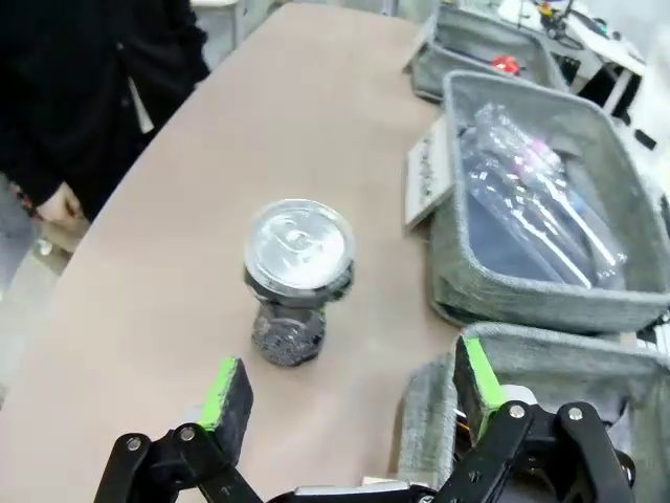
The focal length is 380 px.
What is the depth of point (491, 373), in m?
0.11
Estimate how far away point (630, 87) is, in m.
1.44
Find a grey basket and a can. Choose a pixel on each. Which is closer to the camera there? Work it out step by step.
Grey basket: at (576, 125), depth: about 40.7 cm
Can: at (298, 250), depth: about 18.6 cm
Comparison: 18.6 < 40.7
Closer to the camera: can
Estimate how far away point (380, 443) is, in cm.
25.2
